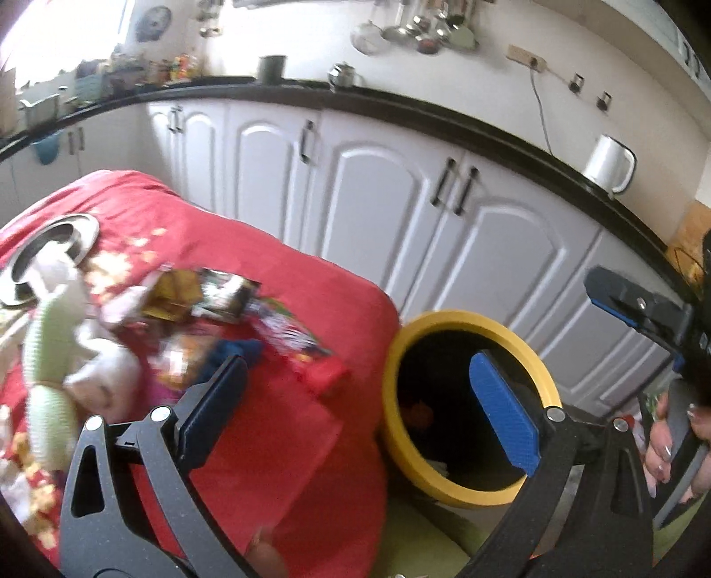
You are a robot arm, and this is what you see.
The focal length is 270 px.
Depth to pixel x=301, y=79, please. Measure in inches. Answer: 43.1 inches
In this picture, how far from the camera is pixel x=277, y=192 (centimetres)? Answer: 84.5 centimetres
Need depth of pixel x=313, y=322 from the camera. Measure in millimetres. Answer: 238 millimetres
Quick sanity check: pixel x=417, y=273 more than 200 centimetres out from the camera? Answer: No
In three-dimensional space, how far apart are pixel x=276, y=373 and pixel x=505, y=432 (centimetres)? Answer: 16.3 centimetres
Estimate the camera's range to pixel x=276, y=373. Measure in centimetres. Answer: 19.1 centimetres
